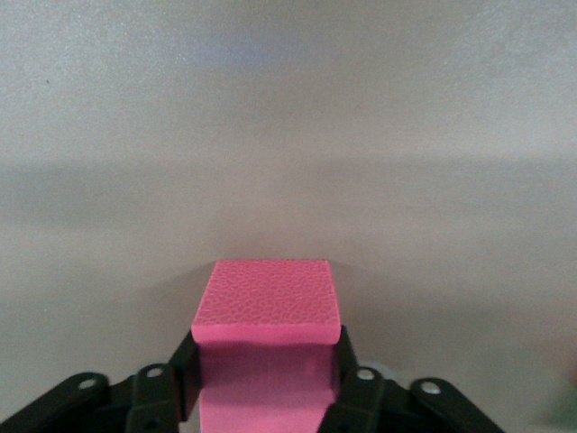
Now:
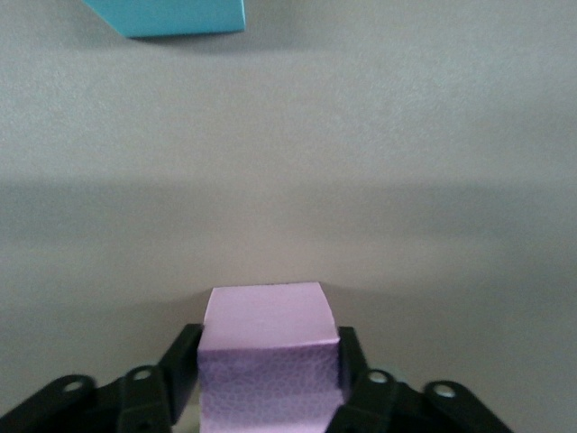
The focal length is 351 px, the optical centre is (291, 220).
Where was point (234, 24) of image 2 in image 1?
out of view
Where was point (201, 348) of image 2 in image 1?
moved
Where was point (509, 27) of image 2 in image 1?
out of view
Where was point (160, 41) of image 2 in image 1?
out of view
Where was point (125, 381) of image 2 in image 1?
on the gripper
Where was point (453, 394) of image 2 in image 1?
on the gripper
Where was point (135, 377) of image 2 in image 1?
on the gripper
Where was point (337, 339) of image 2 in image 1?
moved
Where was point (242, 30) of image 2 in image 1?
out of view
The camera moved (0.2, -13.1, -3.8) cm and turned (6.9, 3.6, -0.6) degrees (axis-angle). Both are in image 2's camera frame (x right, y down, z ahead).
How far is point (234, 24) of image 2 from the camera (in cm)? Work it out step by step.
Same point in image 1: out of view, so can't triangulate
Estimated depth: about 16.3 cm
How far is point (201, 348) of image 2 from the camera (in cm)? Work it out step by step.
Same point in image 1: it moved, so can't triangulate
Estimated depth: about 13.0 cm
